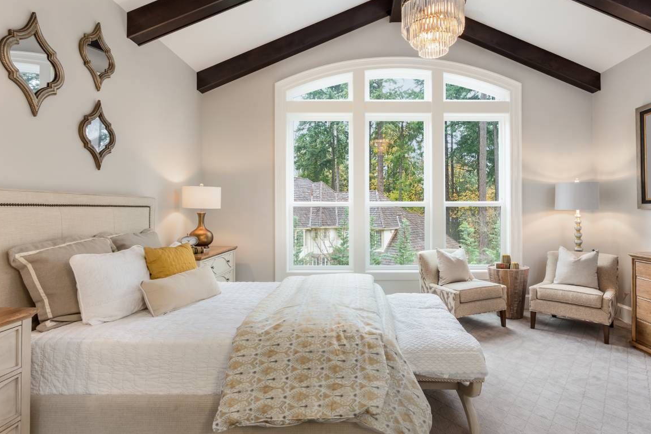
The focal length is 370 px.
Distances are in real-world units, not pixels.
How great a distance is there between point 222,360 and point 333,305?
63 cm

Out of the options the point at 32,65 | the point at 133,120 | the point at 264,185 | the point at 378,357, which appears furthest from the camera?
the point at 264,185

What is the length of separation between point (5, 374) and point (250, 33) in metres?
3.47

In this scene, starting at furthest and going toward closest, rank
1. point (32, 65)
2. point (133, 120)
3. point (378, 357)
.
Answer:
point (133, 120), point (32, 65), point (378, 357)

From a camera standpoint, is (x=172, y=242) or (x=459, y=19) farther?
(x=172, y=242)

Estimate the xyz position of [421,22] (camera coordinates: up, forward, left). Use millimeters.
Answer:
(1174, 2217, -580)

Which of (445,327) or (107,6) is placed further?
(107,6)

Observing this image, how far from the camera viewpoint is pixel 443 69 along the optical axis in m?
4.37

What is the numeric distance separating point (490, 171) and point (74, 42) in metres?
4.30

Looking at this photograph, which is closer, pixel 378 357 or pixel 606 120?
pixel 378 357

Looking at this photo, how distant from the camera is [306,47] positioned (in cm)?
420

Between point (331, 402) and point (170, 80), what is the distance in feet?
10.8

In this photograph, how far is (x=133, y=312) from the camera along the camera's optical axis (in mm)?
2021

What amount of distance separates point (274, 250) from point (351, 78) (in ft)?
7.46

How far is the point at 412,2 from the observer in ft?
7.30

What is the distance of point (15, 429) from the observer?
1.45 meters

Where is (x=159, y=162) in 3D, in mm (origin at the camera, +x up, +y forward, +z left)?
(505, 3403, 1535)

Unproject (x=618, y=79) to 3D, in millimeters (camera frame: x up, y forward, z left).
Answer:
(1464, 3917, -3133)

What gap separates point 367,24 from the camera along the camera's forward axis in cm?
433

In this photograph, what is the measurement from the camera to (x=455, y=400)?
7.69ft

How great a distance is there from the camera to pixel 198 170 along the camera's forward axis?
4299 millimetres

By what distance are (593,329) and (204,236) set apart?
13.0 ft

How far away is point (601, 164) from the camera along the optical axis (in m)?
4.21
